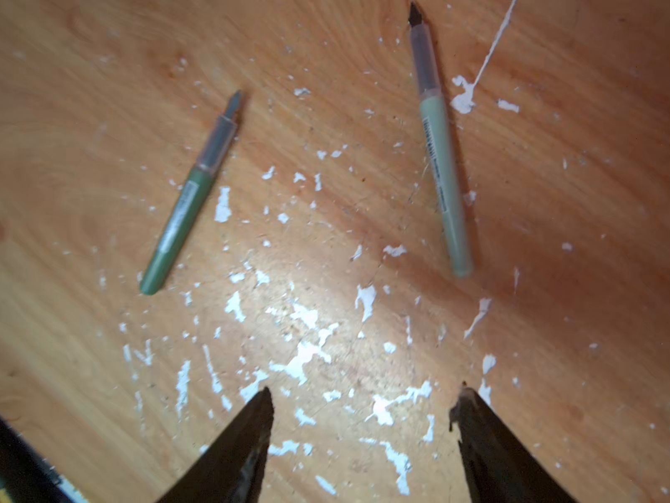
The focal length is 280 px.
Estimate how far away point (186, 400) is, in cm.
18.1
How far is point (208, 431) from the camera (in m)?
0.18
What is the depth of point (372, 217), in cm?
14.9
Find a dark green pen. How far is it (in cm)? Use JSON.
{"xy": [197, 185], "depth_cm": 15.5}
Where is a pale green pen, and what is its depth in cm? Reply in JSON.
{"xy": [431, 98], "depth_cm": 12.7}
